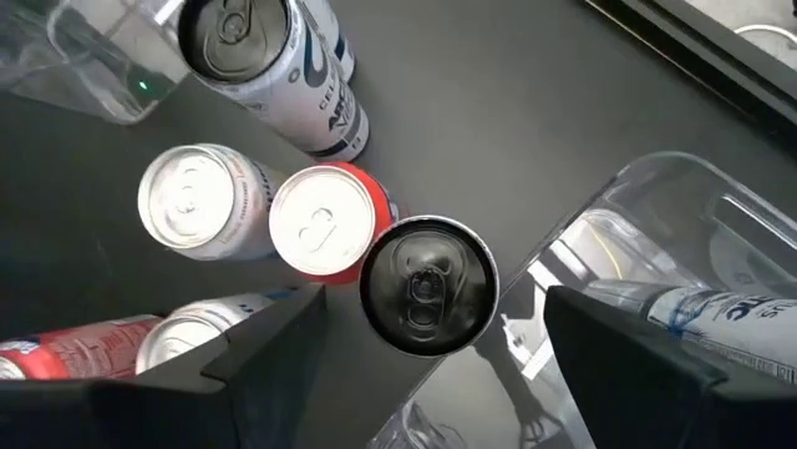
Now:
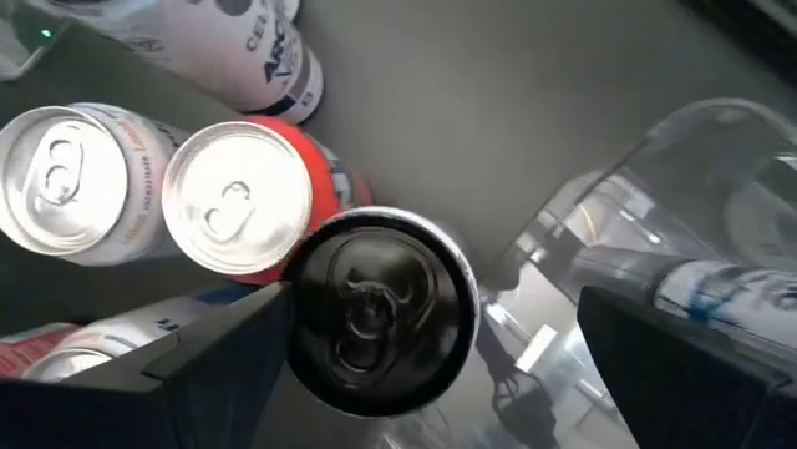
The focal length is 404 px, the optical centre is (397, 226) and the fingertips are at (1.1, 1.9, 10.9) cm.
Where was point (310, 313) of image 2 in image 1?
[383, 291]
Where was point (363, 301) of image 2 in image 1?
[419, 277]
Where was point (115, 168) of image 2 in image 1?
[225, 190]
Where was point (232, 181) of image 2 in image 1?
[319, 208]
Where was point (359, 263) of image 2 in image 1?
[413, 253]
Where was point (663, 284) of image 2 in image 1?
[652, 307]
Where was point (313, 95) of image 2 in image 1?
[360, 140]
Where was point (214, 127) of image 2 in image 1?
[309, 170]
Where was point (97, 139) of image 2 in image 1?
[215, 169]
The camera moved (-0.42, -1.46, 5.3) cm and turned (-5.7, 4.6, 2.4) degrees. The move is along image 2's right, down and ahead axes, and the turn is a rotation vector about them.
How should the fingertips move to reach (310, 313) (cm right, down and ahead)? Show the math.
Same point in image 1: (383, 291)
Lens distortion: small
With the camera's turn undone = (383, 291) rotated by (5.7, -4.6, -2.4) degrees = (353, 252)
Parallax in y = 252 − 313 = -61 px
Pixels from centre = 252 − 226 = 26 px
Depth = (focal length × move down − pixels from centre × move ahead) / parallax = (404 × (-1.46) − 26 × 5.3) / (-61) = (-589.84 − 137.8) / (-61) = -727.64 / (-61) = 11.9 cm
Right of the camera = (x − centre x) × depth / focal length = (310 − 397) × 11.9 / 404 = -2.6 cm
Down from the camera = (y − centre y) × depth / focal length = (313 − 226) × 11.9 / 404 = 2.6 cm
Offset = (right, down, depth) − fingertips = (-2.6, 2.6, 11.9) − (1.1, 1.9, 10.9) = (-3.7, 0.7, 1.0) cm
Between the fingers? maybe
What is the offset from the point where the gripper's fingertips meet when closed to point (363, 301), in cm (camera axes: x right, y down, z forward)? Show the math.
Same point in image 1: (419, 277)
Lens distortion: small
With the camera's turn undone = (419, 277) rotated by (5.7, -4.6, -2.4) degrees = (388, 236)
Parallax in y = 236 − 301 = -65 px
Pixels from centre = 236 − 226 = 10 px
Depth = (focal length × move down − pixels from centre × move ahead) / parallax = (404 × (-1.46) − 10 × 5.3) / (-65) = (-589.84 − 53) / (-65) = -642.84 / (-65) = 9.9 cm
Right of the camera = (x − centre x) × depth / focal length = (363 − 397) × 9.9 / 404 = -0.8 cm
Down from the camera = (y − centre y) × depth / focal length = (301 − 226) × 9.9 / 404 = 1.8 cm
Offset = (right, down, depth) − fingertips = (-0.8, 1.8, 9.9) − (1.1, 1.9, 10.9) = (-1.9, -0.1, -1.0) cm
Between the fingers? yes
